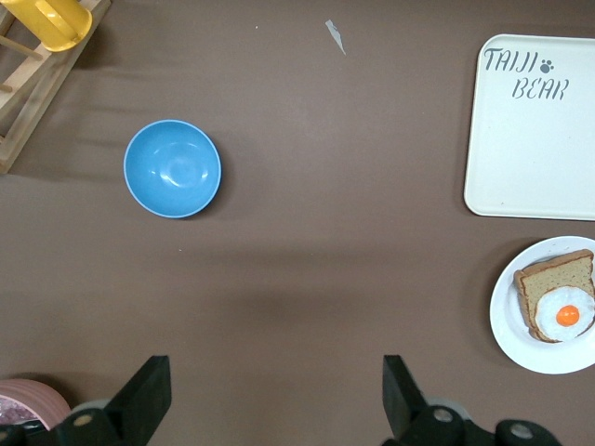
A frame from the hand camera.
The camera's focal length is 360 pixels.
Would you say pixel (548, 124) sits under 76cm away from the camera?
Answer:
Yes.
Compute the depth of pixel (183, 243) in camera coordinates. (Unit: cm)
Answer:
56.0cm.
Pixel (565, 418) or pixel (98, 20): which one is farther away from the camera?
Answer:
Pixel (565, 418).
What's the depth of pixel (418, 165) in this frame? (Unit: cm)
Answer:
54.8cm.
